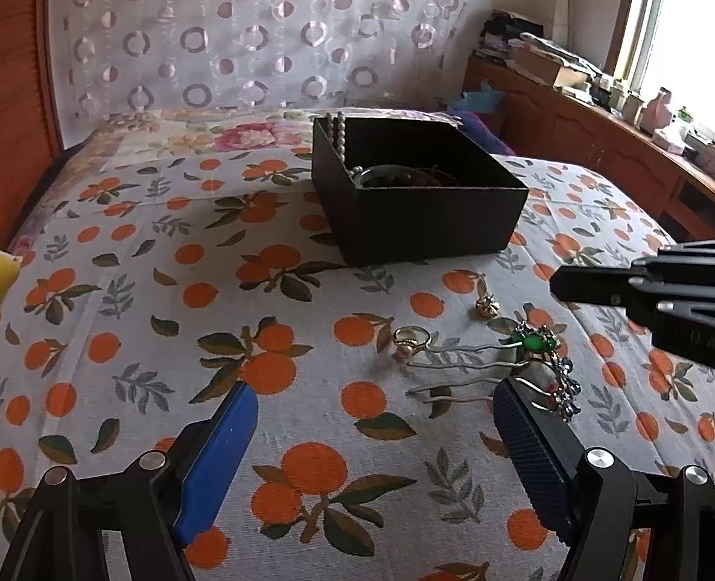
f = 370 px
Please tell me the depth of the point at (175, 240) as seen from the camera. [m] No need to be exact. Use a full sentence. The point at (175, 240) lies at roughly 0.24 metres from the camera.
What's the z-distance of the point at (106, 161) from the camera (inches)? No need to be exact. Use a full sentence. The point at (106, 161) is at a depth of 31 inches.
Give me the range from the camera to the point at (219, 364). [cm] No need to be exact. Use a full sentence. The estimated depth of the point at (219, 364) from the camera is 18 centimetres.
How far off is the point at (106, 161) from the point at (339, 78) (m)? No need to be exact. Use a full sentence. Taking depth into account, the point at (339, 78) and the point at (106, 161) are 1.48 metres apart.
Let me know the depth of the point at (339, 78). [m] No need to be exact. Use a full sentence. In camera coordinates, the point at (339, 78) has a depth of 1.86 metres.
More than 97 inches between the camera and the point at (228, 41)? no
